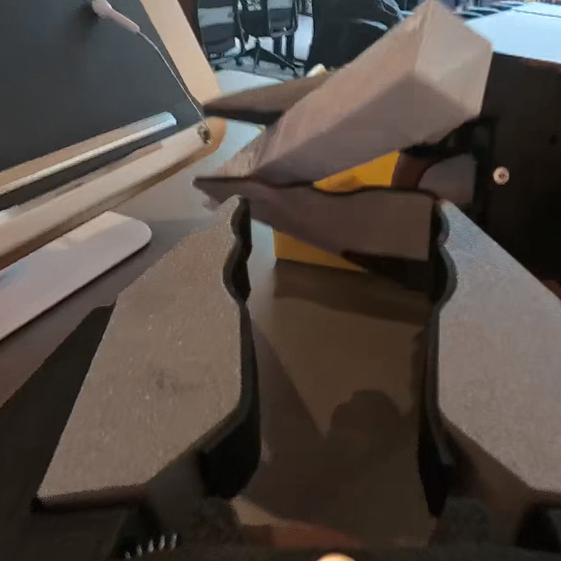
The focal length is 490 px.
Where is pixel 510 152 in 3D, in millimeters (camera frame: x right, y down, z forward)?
(85, -47, 166)

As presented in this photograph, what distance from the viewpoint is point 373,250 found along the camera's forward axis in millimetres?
177

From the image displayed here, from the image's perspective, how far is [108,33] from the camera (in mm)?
294

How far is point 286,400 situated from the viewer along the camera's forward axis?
26.0cm

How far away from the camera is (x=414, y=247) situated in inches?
6.90

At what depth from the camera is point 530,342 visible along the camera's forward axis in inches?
3.16

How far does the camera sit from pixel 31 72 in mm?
250

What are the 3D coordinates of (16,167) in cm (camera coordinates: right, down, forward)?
(-11.5, -5.2, 23.4)

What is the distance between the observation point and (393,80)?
0.102 metres

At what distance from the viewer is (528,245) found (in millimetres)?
168

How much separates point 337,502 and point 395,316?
0.441 feet

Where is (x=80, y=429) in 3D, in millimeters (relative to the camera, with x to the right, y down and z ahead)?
(-27, 21, 76)

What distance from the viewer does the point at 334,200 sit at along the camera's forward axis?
6.97 inches
